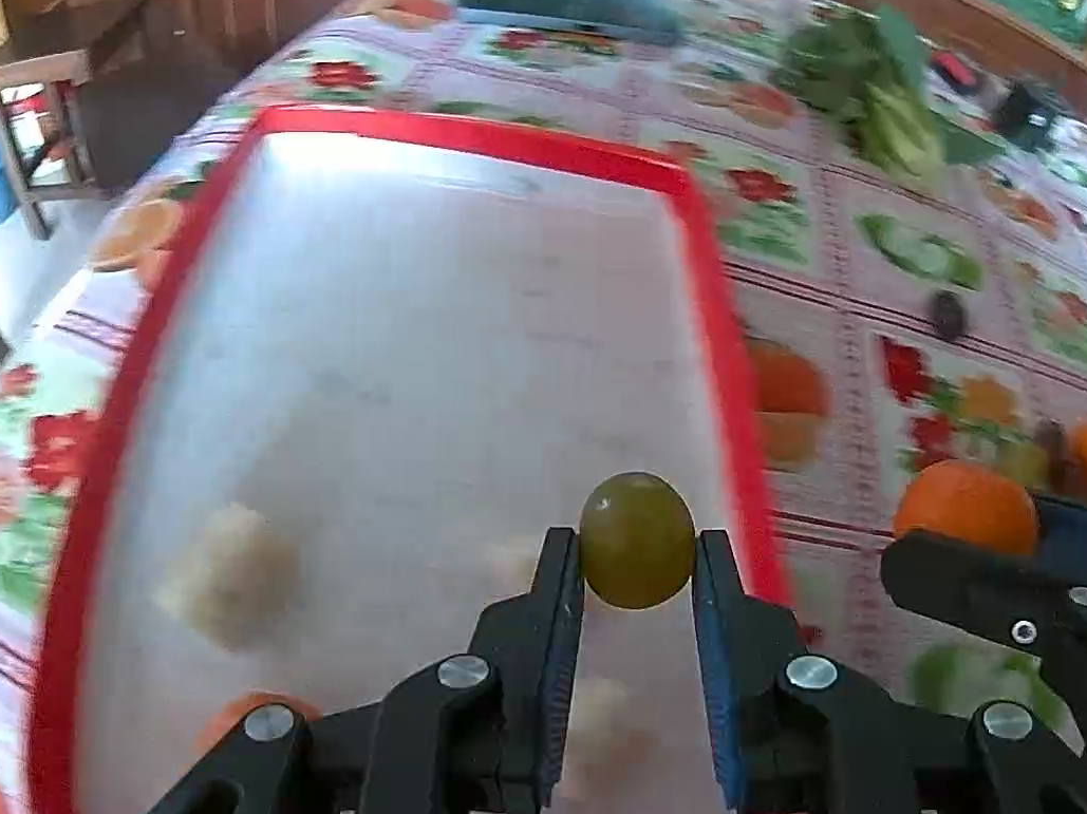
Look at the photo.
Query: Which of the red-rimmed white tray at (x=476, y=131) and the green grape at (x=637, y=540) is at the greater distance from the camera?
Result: the red-rimmed white tray
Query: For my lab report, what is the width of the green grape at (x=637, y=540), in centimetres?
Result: 2 centimeters
